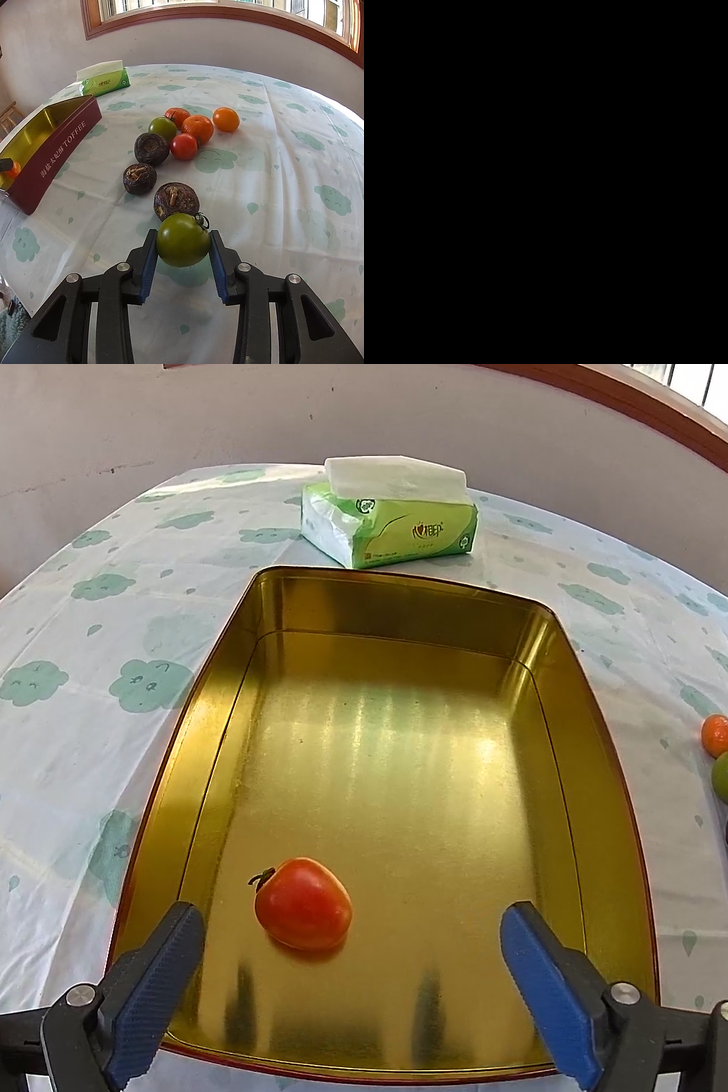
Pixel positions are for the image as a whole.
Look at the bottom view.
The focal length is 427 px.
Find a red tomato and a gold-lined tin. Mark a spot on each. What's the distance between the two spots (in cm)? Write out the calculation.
Red tomato: pixel (303, 913), depth: about 13.9 cm
Gold-lined tin: pixel (412, 708), depth: about 23.0 cm
Offset across the image: about 9.9 cm
Depth offset = 23.0 - 13.9 = 9.1 cm
Total distance = sqrt(offset across the image^2 + depth offset^2) = sqrt(9.9^2 + 9.1^2) = 13.4 cm
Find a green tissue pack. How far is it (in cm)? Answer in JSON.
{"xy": [391, 519], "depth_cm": 28.5}
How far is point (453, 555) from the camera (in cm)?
34.9
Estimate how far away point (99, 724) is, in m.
0.211
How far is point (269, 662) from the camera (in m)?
0.242
